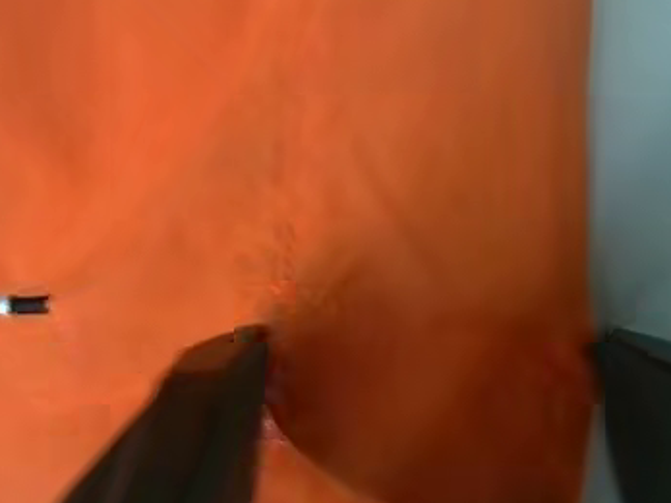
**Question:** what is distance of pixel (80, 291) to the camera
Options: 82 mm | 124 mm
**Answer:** 124 mm

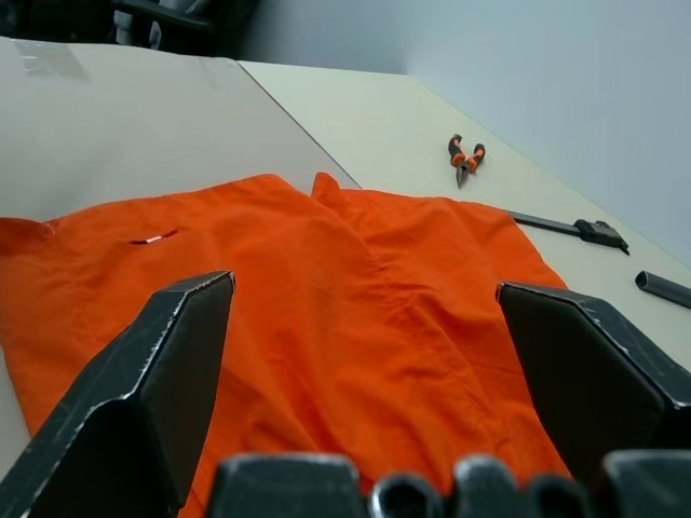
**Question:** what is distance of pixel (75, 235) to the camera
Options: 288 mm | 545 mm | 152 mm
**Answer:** 288 mm

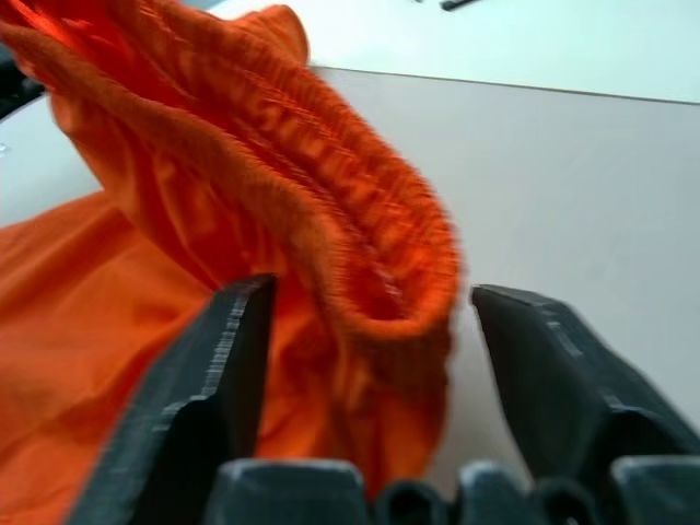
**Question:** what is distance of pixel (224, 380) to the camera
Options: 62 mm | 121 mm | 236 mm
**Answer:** 62 mm

